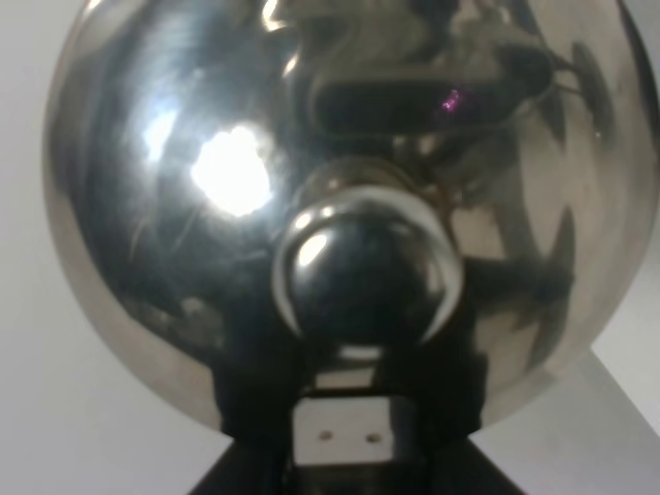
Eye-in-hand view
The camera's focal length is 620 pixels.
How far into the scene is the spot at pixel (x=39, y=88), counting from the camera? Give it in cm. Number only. 31.0
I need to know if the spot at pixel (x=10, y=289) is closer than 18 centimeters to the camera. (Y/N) N
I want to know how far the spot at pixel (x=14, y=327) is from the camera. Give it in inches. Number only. 12.5
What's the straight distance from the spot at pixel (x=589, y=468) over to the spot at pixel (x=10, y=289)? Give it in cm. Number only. 29.6
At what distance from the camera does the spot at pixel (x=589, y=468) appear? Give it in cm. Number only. 29.9
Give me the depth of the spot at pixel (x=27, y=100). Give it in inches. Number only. 12.1
